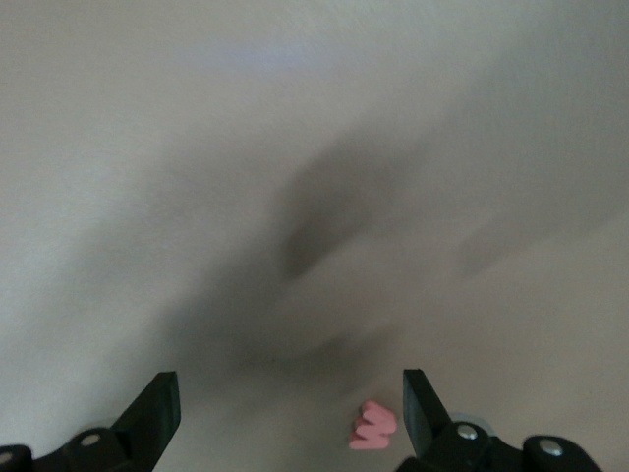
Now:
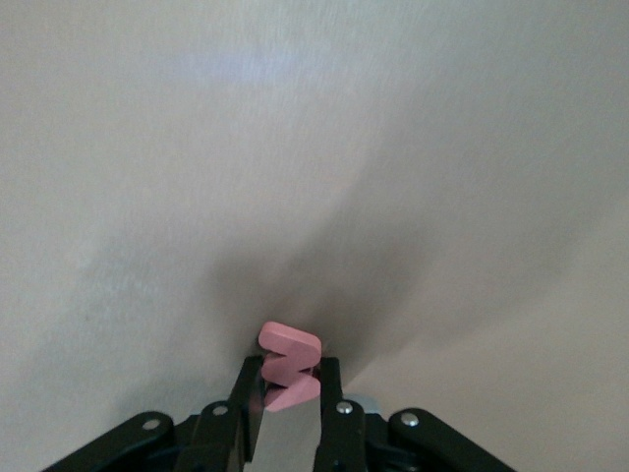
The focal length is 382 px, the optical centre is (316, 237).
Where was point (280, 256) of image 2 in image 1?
[404, 350]
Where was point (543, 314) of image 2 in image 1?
[564, 416]
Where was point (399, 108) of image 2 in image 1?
[512, 282]
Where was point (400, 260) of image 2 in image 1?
[480, 367]
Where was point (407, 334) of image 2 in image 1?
[469, 409]
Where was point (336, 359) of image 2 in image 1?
on the gripper
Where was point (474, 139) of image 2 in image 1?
[556, 308]
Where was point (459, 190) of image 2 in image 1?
[534, 336]
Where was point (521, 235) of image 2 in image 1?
[566, 369]
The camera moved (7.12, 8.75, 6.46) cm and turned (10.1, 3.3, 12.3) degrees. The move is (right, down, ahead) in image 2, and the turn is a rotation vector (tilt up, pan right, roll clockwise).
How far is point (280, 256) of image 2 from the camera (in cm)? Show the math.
Match in image 1: (404, 350)
Lens distortion: small
With the camera's turn undone = (404, 350) rotated by (-10.1, -3.3, -12.3) degrees = (417, 405)
Parallax in y = 405 − 256 = 149 px
Pixels from centre = 405 − 237 = 168 px
Depth = (focal length × move down − pixels from centre × move ahead) ÷ parallax = (382 × 8.75 − 168 × 6.46) ÷ 149 = (3342.5 − 1085.28) ÷ 149 = 2257.22 ÷ 149 = 15.1 cm
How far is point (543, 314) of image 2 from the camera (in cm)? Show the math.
Match in image 1: (564, 416)
Lens distortion: small
With the camera's turn undone = (564, 416) rotated by (-10.1, -3.3, -12.3) degrees = (595, 436)
Parallax in y = 436 − 314 = 122 px
Pixels from centre = 436 − 237 = 199 px
Depth = (focal length × move down − pixels from centre × move ahead) ÷ parallax = (382 × 8.75 − 199 × 6.46) ÷ 122 = (3342.5 − 1285.54) ÷ 122 = 2056.96 ÷ 122 = 16.9 cm
